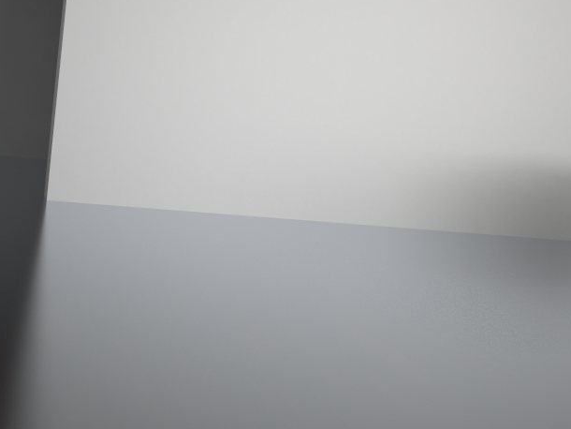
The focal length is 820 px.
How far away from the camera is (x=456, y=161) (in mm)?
5756

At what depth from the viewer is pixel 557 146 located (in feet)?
19.7

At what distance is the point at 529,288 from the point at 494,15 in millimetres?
2709

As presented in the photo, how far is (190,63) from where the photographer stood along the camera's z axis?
16.6ft

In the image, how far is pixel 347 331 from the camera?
2.44m

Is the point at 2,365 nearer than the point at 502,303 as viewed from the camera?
Yes

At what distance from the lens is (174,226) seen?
172 inches

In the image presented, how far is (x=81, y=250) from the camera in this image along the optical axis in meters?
3.27

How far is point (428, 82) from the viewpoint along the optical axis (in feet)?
18.4

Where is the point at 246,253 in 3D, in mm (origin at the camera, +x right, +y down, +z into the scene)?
(-175, 172, 3709)

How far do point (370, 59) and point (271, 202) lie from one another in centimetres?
116

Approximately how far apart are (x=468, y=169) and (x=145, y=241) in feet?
9.36

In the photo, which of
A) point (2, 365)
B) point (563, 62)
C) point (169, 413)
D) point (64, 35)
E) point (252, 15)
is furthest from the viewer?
point (563, 62)

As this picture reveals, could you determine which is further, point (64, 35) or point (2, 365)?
point (64, 35)

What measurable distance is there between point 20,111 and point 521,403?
756 cm

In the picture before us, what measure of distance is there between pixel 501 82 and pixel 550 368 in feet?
12.6

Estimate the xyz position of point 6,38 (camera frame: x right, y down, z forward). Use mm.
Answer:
(-2918, -1831, 8390)

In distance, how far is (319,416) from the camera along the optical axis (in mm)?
1674

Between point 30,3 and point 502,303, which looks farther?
point 30,3

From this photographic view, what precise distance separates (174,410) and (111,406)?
0.39ft

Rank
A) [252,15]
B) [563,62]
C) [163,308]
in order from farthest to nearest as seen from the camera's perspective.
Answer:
1. [563,62]
2. [252,15]
3. [163,308]

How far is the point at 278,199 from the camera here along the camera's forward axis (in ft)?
17.6

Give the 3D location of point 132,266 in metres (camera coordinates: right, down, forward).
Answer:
(-0.57, 0.19, 3.06)
